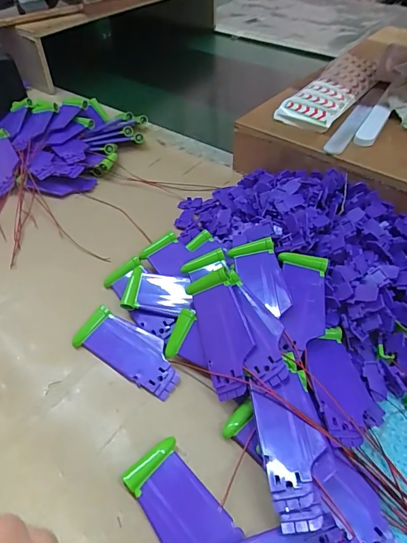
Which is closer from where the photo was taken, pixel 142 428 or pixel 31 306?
pixel 142 428

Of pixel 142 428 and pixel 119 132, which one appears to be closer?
pixel 142 428

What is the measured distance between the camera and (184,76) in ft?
2.390

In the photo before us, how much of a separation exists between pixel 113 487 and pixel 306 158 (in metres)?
0.343

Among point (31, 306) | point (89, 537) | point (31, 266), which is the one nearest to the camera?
point (89, 537)

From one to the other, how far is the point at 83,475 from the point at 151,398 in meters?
0.064

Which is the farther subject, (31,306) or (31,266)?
(31,266)

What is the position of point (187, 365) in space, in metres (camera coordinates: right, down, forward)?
(-0.012, 0.069, 0.289)

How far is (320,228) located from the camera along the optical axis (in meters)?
0.342

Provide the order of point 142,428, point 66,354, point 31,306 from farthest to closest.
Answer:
point 31,306 → point 66,354 → point 142,428

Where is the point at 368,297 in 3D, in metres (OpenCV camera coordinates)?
(0.124, 0.019, 0.295)

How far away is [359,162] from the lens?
1.204ft

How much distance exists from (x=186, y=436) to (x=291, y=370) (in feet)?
0.270

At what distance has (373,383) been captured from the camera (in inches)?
10.75

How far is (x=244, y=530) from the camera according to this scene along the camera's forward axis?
223 mm

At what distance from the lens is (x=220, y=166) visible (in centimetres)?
49.0

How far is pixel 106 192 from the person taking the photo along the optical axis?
0.451 meters

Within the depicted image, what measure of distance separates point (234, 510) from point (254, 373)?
3.16 inches

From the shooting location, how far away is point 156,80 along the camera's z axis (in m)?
0.710

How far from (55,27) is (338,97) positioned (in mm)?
451

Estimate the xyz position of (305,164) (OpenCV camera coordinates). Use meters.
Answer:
(0.108, -0.113, 0.414)

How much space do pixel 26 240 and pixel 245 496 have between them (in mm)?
308

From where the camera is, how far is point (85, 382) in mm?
291
